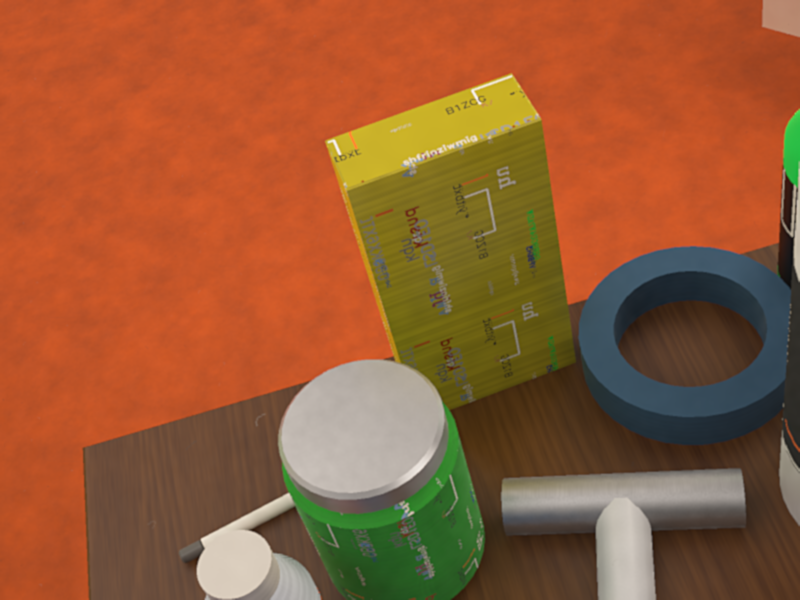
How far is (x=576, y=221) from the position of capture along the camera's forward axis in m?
1.644

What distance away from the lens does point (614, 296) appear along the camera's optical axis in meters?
0.644

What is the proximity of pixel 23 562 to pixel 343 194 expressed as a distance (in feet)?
3.465

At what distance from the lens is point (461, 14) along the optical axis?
1997mm

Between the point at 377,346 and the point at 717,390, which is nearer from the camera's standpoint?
the point at 717,390

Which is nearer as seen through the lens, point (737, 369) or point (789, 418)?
point (789, 418)

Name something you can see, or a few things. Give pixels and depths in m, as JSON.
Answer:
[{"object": "box", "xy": [461, 239], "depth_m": 0.560}]

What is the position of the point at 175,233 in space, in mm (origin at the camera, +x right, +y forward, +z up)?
(-327, 1784, 97)

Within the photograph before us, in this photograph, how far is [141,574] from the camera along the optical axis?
0.617 meters

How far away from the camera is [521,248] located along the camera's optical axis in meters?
0.577

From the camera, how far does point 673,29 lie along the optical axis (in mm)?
1867

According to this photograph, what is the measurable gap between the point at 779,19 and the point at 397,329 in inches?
45.98

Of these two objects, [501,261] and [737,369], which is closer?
[501,261]

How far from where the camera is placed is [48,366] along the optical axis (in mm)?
1658

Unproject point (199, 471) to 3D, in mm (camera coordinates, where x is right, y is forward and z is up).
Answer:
(-107, 652, -91)

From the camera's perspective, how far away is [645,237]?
5.253ft

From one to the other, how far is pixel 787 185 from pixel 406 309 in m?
0.193

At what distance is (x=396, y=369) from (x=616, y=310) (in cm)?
15.6
